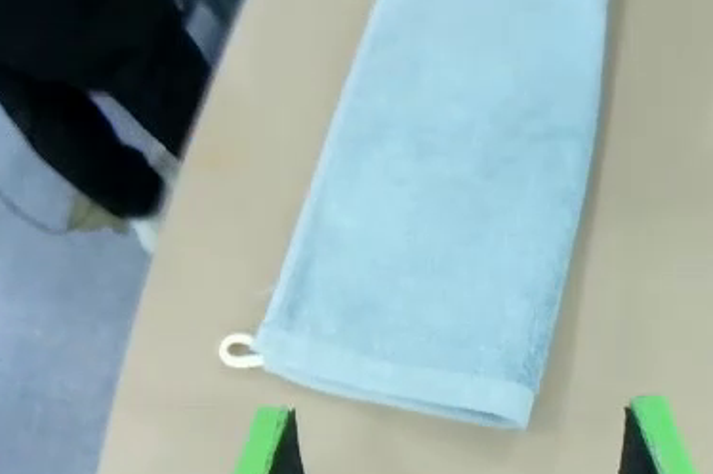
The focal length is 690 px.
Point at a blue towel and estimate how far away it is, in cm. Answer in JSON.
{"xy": [454, 172], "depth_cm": 43.3}
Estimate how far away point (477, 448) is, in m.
0.371
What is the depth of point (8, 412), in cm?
135.0
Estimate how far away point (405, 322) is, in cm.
39.6
